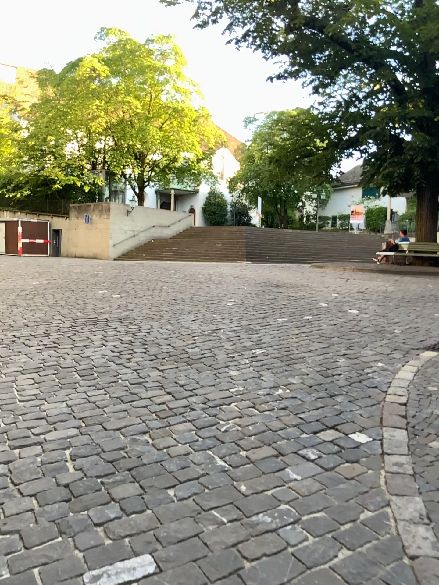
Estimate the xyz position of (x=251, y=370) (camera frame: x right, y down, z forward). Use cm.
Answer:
(30, 76, 436)

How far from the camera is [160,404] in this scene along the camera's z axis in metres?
3.51

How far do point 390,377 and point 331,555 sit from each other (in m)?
2.46

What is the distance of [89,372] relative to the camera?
416cm

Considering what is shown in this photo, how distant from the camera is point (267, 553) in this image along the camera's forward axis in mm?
1981

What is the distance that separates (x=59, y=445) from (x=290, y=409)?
160 cm

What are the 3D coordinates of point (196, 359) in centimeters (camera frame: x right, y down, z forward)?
(-21, 70, 464)

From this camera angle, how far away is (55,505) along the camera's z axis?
226cm

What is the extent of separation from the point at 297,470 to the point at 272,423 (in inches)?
24.7

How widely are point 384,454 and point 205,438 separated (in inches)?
41.9

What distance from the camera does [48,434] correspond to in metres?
2.96

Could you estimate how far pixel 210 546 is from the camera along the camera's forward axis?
2006 millimetres

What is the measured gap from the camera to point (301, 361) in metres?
4.66

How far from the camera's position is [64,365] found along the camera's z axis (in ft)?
14.1

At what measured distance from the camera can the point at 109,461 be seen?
2.67 metres

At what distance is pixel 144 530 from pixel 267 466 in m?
0.84

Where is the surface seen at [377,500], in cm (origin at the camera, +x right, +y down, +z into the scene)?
(78, 106, 239)

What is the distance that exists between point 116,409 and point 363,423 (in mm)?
1702
